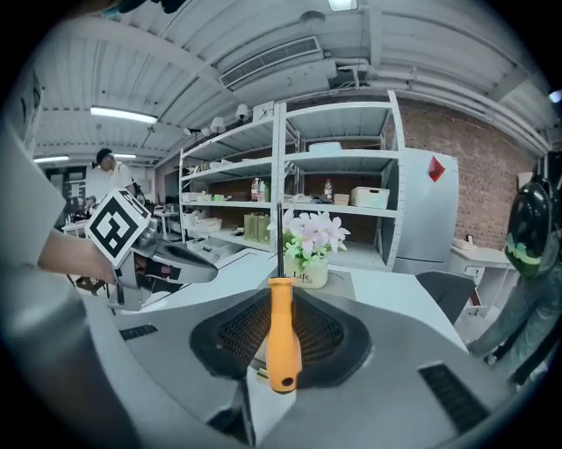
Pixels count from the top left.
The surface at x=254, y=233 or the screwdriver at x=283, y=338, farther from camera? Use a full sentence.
From the camera's viewpoint, the farther of the surface at x=254, y=233 and the screwdriver at x=283, y=338 is the surface at x=254, y=233.

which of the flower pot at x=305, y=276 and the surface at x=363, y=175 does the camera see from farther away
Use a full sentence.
Looking at the flower pot at x=305, y=276 and the surface at x=363, y=175, the one further back is the surface at x=363, y=175.

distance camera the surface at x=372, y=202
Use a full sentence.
The surface at x=372, y=202 lies at roughly 84.0 cm from the camera.

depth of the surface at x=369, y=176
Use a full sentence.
The surface at x=369, y=176 is at a depth of 129.2 cm.

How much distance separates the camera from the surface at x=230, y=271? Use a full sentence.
The distance from the camera to the surface at x=230, y=271 comes out to 46.5 cm.

